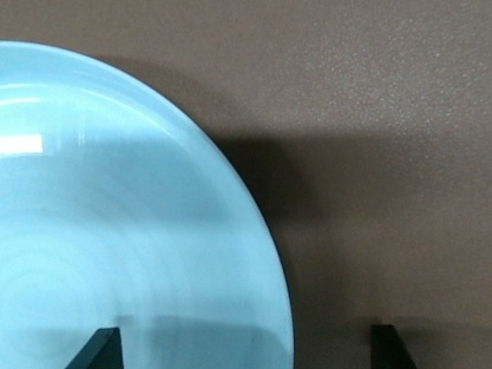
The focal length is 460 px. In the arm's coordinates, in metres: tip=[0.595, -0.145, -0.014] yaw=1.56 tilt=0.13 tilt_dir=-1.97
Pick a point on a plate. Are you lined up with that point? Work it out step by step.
Plate: at (73, 253)
Where the gripper would land: (246, 337)
Offset right in the picture ≈ -0.058 m
Offset up in the picture ≈ 0.032 m
Picture right, in the arm's axes = (cos(yaw), sin(yaw)) = (cos(1.56), sin(1.56)) = (0.011, 1.000)
Picture up, in the arm's axes = (-sin(yaw), cos(yaw)) = (-1.000, 0.011)
Move = offset right × picture right + offset up × picture up = -0.058 × (0.011, 1.000) + 0.032 × (-1.000, 0.011) = (-0.033, -0.058) m
Target = tip + move = (0.595, -0.145) + (-0.033, -0.058) = (0.562, -0.203) m
Length of the move = √((-0.033)² + (-0.058)²) = 0.067 m
Lined up (within 0.02 m)? 0.067 ≥ 0.02, so no
